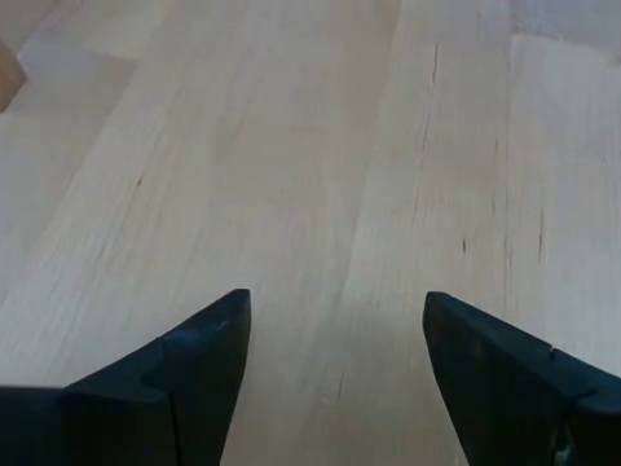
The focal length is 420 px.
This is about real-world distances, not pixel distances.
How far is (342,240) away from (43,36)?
0.142 m

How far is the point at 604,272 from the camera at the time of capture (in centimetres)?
13.0

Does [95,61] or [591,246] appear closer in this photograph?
[591,246]

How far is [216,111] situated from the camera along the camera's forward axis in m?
0.148

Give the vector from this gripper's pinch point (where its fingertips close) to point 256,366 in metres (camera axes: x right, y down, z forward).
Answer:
(-0.020, 0.016, 0.001)

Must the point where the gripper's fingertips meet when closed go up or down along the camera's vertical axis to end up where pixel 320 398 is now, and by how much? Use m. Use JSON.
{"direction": "down", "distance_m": 0.023}

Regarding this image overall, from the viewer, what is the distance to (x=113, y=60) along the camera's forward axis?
156 mm

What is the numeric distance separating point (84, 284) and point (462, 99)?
143 millimetres

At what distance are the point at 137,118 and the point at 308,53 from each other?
69mm

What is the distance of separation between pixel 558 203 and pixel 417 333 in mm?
67

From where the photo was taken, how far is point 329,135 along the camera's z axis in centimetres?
14.7

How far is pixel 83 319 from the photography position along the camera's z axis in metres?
0.113

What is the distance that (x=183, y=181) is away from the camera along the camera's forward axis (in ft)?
0.441

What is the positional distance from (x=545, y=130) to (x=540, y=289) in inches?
2.45

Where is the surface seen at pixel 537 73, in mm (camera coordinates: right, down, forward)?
(88, -62, 166)

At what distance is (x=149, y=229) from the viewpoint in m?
0.126

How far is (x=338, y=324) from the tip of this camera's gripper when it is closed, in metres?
0.010

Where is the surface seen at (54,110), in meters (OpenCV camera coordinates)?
(-0.090, -0.043, 0.144)

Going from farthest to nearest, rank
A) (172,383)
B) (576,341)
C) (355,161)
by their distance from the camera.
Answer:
(355,161)
(576,341)
(172,383)

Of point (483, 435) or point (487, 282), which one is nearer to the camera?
point (483, 435)

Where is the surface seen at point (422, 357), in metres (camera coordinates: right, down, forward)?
(0.030, 0.034, 0.115)

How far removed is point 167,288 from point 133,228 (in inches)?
0.90

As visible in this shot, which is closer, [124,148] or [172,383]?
[172,383]

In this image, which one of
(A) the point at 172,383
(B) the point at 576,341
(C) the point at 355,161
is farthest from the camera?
(C) the point at 355,161

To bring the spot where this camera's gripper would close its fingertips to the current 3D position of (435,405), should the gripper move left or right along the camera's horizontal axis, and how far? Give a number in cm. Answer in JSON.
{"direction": "right", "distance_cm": 2.7}

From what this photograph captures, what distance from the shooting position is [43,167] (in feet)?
0.437

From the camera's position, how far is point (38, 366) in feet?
0.351
